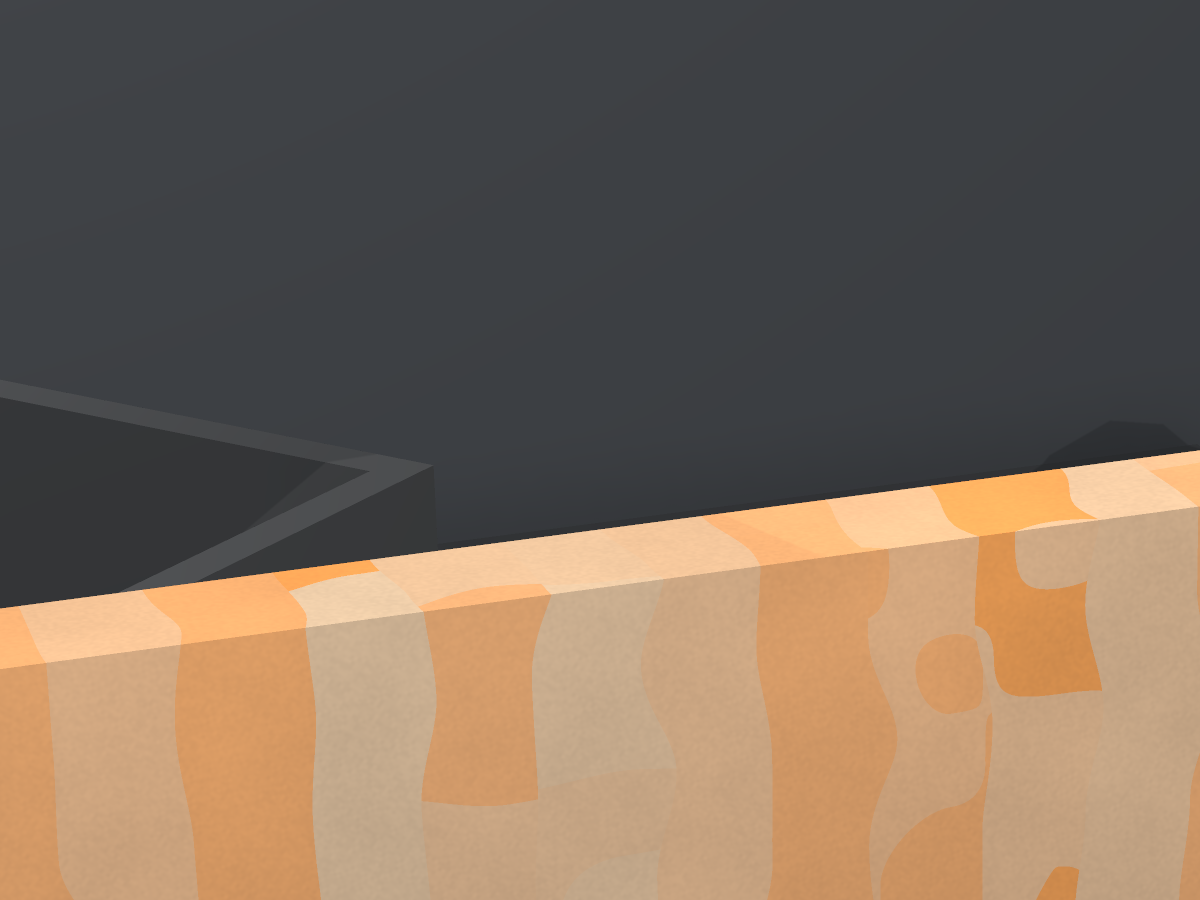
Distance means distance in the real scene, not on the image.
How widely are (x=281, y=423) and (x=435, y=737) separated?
1.15m

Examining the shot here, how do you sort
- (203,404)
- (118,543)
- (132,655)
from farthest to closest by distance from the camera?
(203,404) > (118,543) > (132,655)

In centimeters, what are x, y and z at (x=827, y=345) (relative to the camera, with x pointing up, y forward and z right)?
(4.3, 170.3, 9.5)

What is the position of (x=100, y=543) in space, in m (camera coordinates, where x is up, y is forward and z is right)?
(-0.027, 1.168, -0.142)

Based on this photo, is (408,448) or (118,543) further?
(408,448)

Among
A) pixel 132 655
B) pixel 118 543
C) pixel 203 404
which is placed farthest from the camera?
pixel 203 404

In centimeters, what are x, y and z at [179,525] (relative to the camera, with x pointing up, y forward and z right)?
(-2.1, 114.8, -11.8)

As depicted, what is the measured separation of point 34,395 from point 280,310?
0.46 metres

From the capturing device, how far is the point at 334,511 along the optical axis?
1.07 m

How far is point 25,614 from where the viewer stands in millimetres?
501

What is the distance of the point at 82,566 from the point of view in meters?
1.17

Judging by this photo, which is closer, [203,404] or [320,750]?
[320,750]

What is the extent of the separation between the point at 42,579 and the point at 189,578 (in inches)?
6.58

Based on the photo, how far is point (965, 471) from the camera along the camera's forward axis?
5.704ft

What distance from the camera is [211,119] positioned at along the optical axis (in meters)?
1.60

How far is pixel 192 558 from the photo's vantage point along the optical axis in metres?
1.04

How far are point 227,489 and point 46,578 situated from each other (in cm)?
8.1

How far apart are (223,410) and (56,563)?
46.0 cm

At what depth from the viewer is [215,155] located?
160.4 centimetres

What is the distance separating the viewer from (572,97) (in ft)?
5.37

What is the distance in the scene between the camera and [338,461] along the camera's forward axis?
111.0cm
